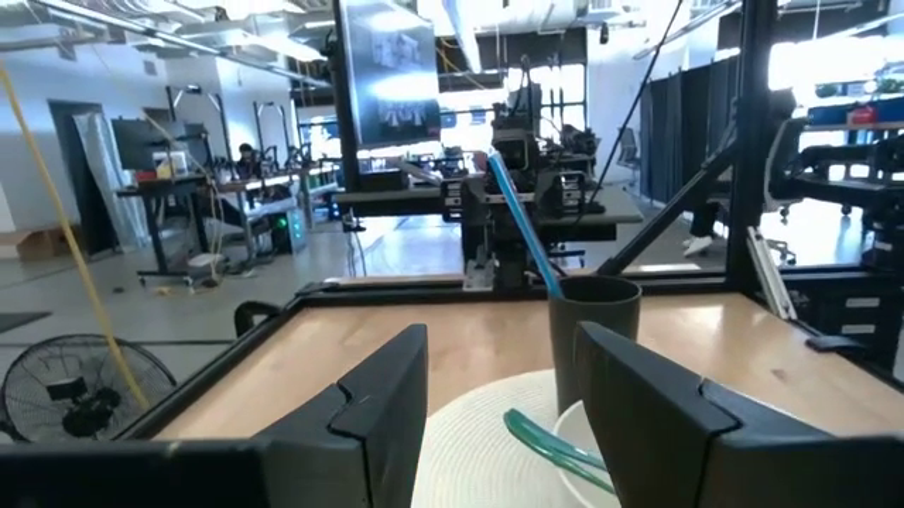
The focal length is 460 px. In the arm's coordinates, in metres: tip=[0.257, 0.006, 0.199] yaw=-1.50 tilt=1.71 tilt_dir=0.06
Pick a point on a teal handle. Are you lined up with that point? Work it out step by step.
Teal handle: at (544, 438)
Spot straight below the gripper: below the image
Error right in the image ~ 0.035 m
Error up in the image ~ 0.147 m
Image right, in the arm's axes = (cos(yaw), sin(yaw)) = (cos(-1.50), sin(-1.50)) = (0.071, -0.997)
Image up, in the arm's axes = (-sin(yaw), cos(yaw)) = (0.997, 0.071)
Move = error right * image right + error up * image up = 0.035 * (0.071, -0.997) + 0.147 * (0.997, 0.071) = (0.149, -0.024) m
Goal = tip + move = (0.257, 0.006) + (0.149, -0.024) = (0.406, -0.018) m
Distance to move = sqrt(0.149**2 + (-0.024)**2) = 0.151 m
Lined up (within 0.02 m)? 0.151 >= 0.02, so no
